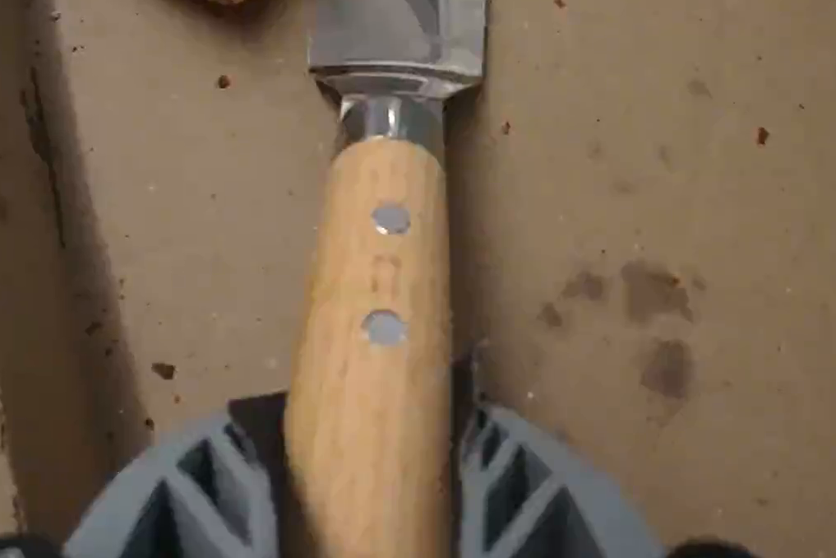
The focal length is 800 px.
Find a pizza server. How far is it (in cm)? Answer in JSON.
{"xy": [403, 2], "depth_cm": 19.3}
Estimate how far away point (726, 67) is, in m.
0.200
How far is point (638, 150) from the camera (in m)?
0.187
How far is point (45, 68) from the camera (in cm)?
19.6
